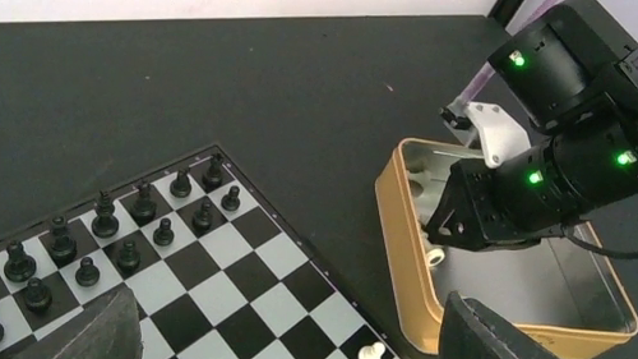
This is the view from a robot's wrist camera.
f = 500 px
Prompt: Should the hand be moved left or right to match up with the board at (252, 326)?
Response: left

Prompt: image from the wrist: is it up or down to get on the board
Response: down

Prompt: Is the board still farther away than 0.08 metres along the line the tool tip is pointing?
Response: Yes

